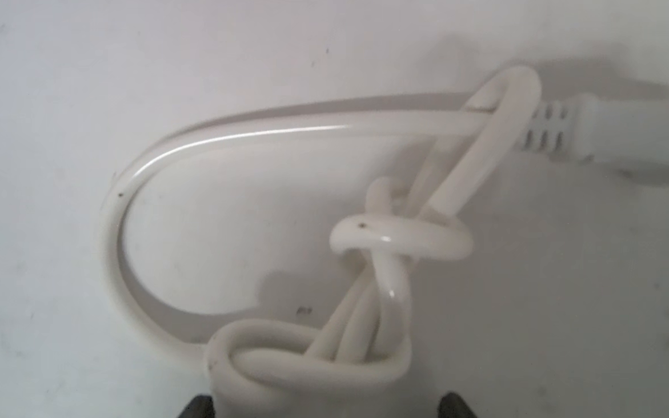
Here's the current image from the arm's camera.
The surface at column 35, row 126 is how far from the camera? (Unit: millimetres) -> around 115 mm
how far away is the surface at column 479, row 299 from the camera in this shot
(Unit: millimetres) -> around 102 mm
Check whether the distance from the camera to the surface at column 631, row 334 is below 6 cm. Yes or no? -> no
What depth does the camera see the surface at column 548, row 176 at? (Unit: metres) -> around 0.105 m
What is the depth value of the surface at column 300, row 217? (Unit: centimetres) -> around 10.7 cm
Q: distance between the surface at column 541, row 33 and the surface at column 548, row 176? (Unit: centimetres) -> around 4.0 cm
